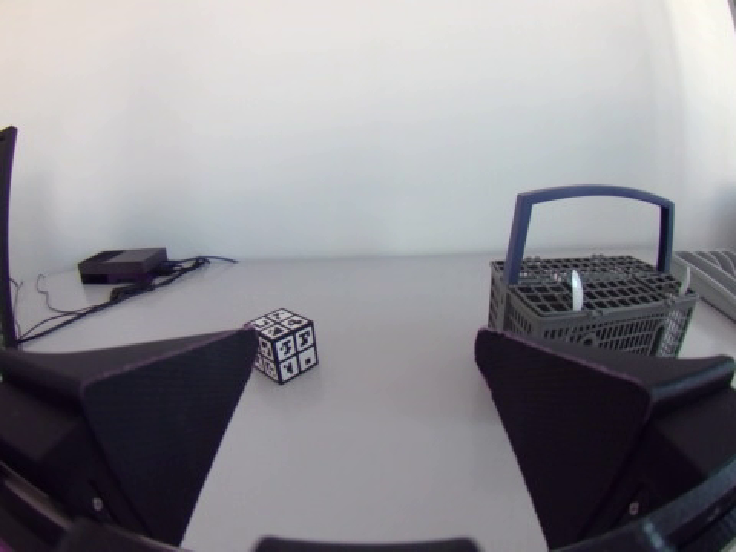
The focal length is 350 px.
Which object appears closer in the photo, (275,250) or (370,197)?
(370,197)

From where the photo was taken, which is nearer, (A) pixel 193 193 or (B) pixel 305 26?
(B) pixel 305 26

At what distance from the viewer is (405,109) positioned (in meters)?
0.704

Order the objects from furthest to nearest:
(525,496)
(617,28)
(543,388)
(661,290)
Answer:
1. (617,28)
2. (661,290)
3. (525,496)
4. (543,388)

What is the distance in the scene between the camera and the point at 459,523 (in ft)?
0.668

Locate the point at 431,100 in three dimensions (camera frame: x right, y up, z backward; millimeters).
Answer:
(143, 389, -695)

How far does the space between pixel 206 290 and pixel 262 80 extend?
0.486 meters

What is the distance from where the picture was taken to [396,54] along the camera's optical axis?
65.8cm

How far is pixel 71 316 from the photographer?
20.07 inches

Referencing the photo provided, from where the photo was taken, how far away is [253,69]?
670mm

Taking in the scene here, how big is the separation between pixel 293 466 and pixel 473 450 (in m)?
0.157

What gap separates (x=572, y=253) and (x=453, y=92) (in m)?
0.495

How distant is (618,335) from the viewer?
0.258 m

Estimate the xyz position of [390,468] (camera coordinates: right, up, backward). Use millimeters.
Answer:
(19, -164, -264)

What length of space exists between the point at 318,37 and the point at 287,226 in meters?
0.454

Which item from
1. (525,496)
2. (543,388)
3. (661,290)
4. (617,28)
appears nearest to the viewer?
(543,388)

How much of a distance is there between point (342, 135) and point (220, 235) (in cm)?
39.0

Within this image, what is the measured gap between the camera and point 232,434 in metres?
0.297

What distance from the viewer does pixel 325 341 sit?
46.8 cm

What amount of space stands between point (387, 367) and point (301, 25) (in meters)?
0.735

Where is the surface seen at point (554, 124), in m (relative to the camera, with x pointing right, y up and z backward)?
(0.456, 0.359, -0.701)

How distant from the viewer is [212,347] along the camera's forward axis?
0.075m

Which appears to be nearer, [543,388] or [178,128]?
[543,388]
